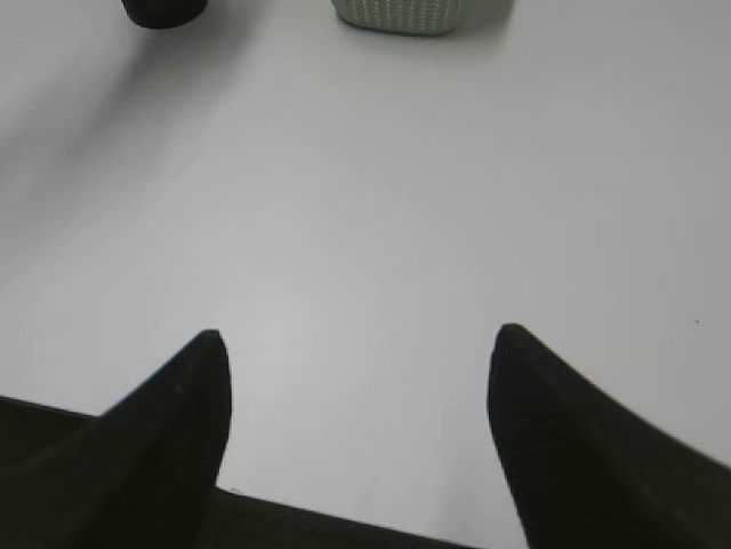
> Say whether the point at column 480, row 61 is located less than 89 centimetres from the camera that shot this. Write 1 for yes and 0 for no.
1
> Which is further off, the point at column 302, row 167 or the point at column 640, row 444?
the point at column 302, row 167
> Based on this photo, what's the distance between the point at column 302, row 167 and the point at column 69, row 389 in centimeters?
21.5 centimetres
